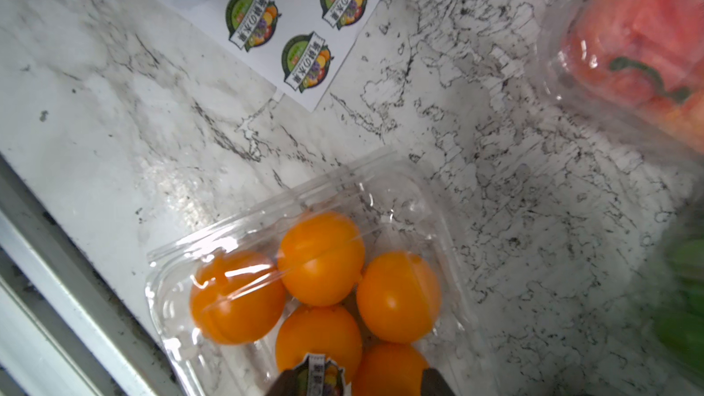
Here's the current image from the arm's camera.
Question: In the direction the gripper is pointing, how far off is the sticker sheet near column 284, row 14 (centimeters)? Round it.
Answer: ~9 cm

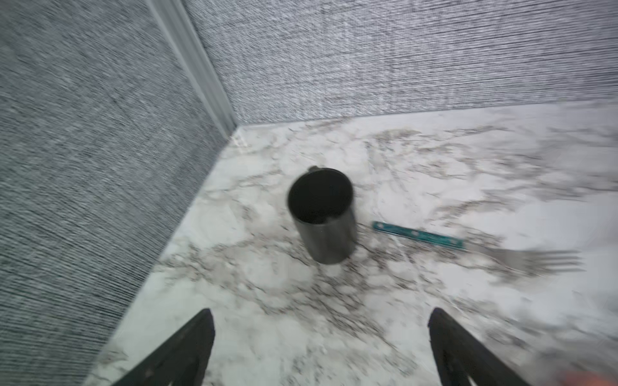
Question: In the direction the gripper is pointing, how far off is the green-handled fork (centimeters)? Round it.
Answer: ~13 cm

